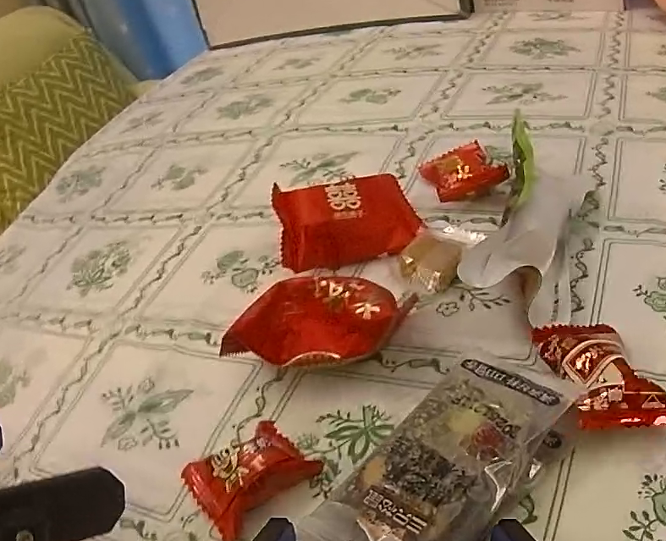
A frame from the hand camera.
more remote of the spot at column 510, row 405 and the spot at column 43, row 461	the spot at column 43, row 461
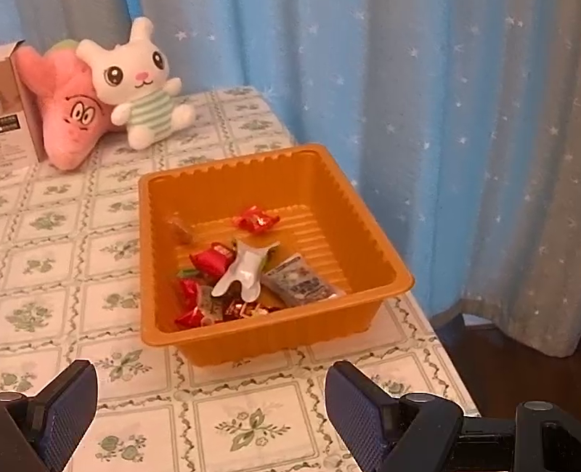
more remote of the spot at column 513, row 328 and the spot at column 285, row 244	the spot at column 513, row 328
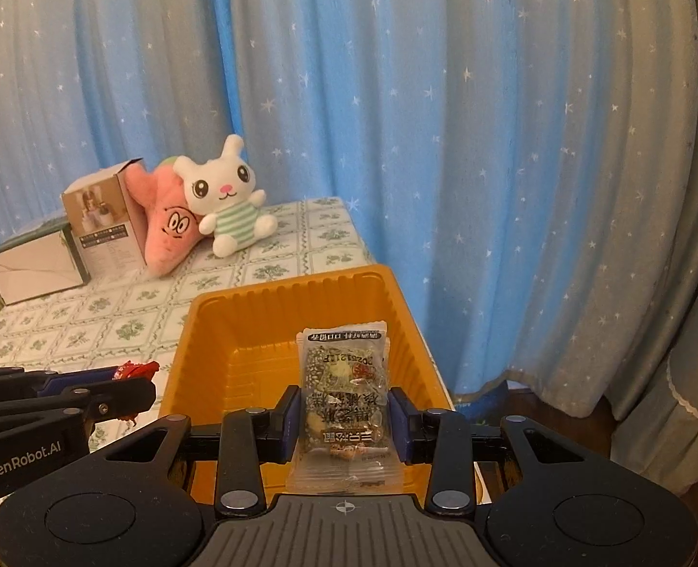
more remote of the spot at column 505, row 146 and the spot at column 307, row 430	the spot at column 505, row 146
